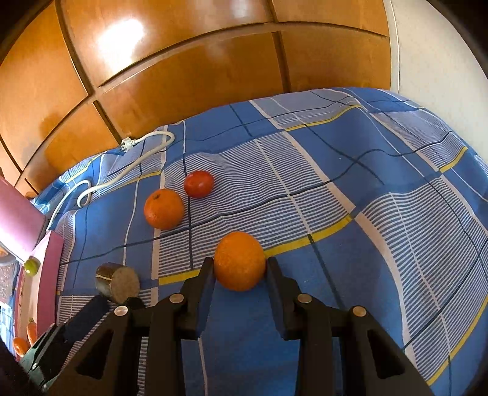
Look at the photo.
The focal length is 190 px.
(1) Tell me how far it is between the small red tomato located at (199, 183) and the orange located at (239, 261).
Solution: Looks like 9.8 cm.
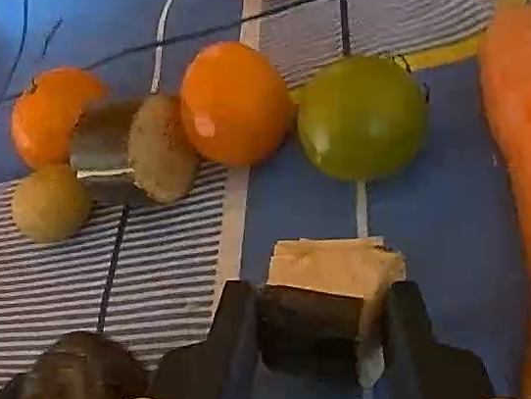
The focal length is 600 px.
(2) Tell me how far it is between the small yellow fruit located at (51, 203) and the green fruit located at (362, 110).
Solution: Looks like 10.7 cm.
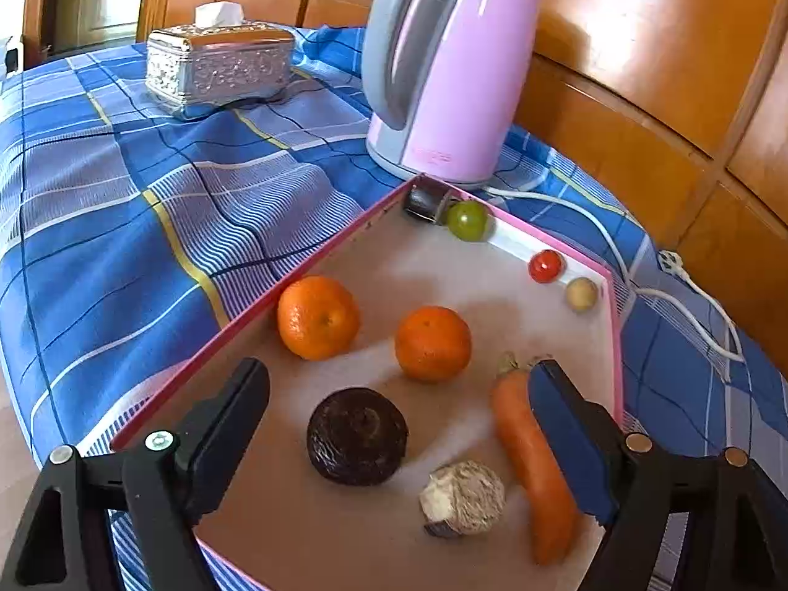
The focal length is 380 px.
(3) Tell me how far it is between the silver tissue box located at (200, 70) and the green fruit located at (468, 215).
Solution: Looks like 32.4 cm.
